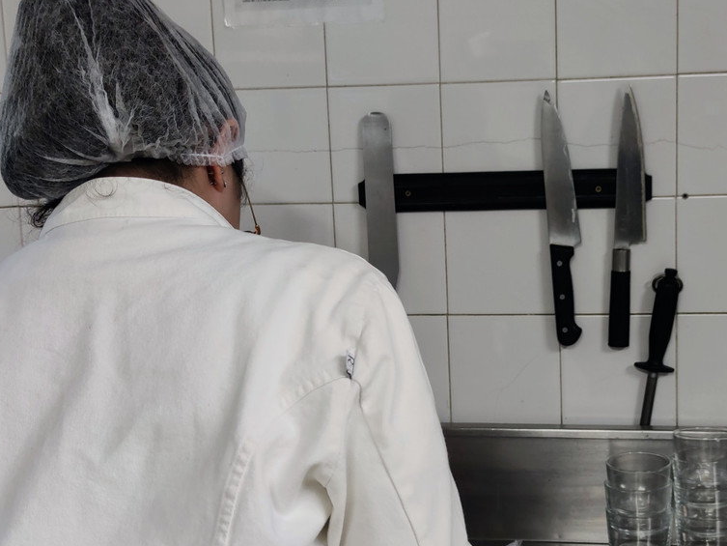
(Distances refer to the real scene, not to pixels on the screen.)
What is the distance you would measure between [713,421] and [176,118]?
96 cm

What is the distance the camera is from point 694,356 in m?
1.55

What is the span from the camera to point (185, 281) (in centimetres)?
81

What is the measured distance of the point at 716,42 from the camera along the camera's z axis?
4.97 feet

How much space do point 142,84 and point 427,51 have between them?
0.76 meters

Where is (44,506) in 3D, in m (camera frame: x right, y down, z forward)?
(-0.22, 0.17, 0.79)

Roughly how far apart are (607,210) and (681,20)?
0.89 feet

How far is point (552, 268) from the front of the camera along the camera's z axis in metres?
1.58

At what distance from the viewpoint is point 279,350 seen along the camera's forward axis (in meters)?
0.78

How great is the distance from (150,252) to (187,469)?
0.56 ft

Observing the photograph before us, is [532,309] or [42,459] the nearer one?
[42,459]

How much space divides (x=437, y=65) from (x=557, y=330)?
0.42 metres

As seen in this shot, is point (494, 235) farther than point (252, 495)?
Yes

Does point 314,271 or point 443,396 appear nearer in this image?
point 314,271

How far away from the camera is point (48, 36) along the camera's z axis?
929 mm

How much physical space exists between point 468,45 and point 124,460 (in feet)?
3.22

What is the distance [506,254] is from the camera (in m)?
1.61

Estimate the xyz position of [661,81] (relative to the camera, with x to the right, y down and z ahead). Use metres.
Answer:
(0.41, -0.26, 1.54)

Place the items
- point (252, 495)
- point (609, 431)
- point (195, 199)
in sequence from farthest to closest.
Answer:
point (609, 431)
point (195, 199)
point (252, 495)

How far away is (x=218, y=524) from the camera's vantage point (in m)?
0.76

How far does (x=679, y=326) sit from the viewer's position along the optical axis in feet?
5.10

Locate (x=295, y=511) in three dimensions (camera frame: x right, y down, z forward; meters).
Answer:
(-0.05, 0.17, 0.79)

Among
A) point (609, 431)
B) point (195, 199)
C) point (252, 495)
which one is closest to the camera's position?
point (252, 495)
